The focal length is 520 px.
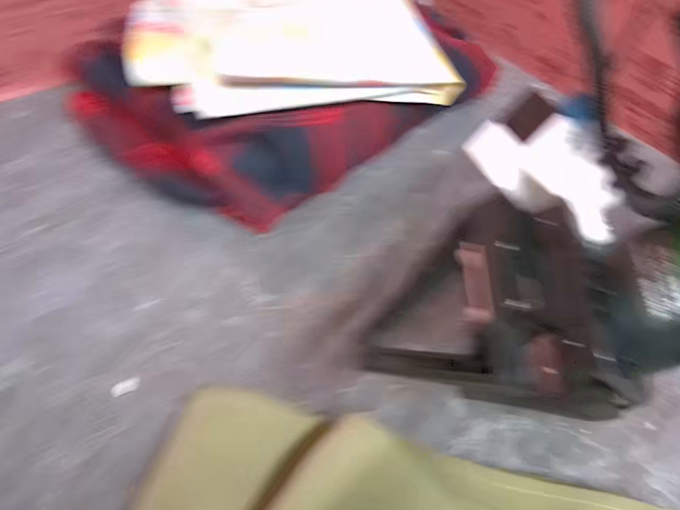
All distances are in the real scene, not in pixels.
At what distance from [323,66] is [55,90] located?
260 mm

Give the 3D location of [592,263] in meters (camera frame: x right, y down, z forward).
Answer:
(0.096, 0.003, 0.183)

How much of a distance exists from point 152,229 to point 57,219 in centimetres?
5.7

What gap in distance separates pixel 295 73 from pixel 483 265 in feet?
0.687

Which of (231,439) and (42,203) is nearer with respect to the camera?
(231,439)

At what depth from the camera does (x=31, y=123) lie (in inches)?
18.32

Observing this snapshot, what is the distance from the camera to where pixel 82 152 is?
443mm

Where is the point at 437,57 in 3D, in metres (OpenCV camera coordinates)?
(0.075, -0.137, 0.383)

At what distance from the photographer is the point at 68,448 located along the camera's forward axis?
0.292 metres

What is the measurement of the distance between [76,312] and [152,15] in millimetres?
214

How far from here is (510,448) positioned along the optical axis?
27.0 cm

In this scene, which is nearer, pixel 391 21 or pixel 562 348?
pixel 562 348

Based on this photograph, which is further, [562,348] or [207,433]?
[207,433]

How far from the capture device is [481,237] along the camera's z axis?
0.175 metres

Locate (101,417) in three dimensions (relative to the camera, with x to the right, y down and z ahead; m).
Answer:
(-0.112, 0.076, 0.301)

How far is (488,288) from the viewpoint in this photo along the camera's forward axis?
0.551ft

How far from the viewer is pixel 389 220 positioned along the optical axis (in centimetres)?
38.7

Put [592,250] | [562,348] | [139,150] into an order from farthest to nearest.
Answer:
[139,150], [592,250], [562,348]

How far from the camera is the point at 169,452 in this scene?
11.18 inches

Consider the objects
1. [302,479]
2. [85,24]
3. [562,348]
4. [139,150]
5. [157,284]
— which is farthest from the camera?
[85,24]

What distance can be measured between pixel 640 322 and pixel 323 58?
254 millimetres

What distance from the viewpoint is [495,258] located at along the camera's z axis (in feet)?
0.569

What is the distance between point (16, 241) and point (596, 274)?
351mm
